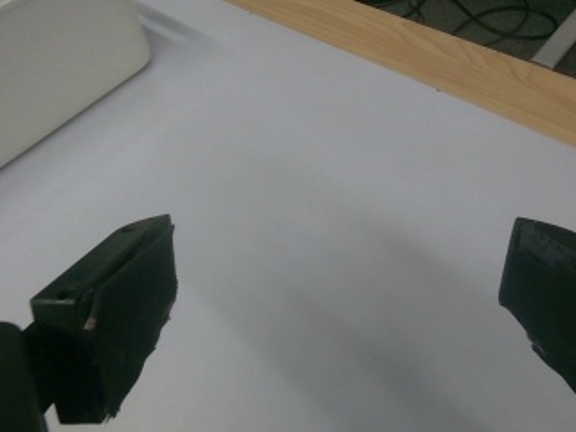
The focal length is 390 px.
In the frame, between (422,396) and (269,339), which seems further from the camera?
(269,339)

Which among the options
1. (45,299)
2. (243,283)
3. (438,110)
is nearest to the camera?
(45,299)

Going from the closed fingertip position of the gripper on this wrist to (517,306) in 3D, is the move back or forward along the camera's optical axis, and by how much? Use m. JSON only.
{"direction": "back", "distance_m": 0.031}

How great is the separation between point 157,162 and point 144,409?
0.165 m

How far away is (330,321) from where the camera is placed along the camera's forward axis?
21.5cm

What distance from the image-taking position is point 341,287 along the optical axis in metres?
0.225

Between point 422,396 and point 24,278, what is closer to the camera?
point 422,396

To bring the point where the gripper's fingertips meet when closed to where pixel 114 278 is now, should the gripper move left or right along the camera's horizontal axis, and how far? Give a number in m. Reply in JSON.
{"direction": "left", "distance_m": 0.041}

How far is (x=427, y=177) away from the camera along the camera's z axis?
26.0 centimetres

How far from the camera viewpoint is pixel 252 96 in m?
0.319

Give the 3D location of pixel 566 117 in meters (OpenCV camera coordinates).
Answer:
(0.218, -0.077, 0.299)

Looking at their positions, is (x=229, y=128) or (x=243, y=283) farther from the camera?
(x=229, y=128)

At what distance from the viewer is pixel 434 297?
0.216 m

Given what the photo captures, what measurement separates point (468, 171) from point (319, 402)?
17.5 cm

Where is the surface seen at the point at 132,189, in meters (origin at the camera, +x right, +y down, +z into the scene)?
(-0.109, -0.018, 0.278)

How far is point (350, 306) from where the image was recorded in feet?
0.717

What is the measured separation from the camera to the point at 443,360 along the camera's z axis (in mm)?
199

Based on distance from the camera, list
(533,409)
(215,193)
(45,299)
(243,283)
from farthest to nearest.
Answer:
1. (215,193)
2. (243,283)
3. (533,409)
4. (45,299)

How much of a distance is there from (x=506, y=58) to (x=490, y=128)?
11.3cm

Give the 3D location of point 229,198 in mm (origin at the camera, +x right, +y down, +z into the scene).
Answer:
(-39, -12, 266)

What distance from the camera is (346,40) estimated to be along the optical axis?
1.242 feet

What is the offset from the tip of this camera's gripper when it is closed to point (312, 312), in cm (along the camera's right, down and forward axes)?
(0.2, 4.7, 10.7)

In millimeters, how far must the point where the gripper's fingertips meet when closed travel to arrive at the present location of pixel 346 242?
131

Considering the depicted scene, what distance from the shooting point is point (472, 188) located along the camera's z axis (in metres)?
0.253

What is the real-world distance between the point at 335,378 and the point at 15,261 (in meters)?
0.215

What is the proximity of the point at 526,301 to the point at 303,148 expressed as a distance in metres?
0.219

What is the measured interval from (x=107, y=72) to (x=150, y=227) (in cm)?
28.8
